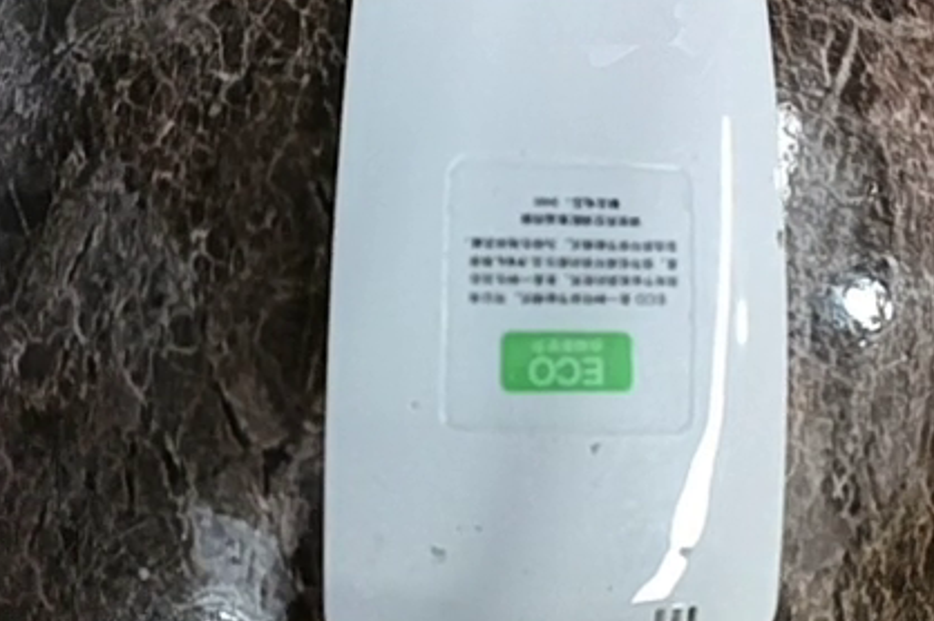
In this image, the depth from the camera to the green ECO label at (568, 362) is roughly 3.3 inches.
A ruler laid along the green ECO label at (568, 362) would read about 0.6 inches.
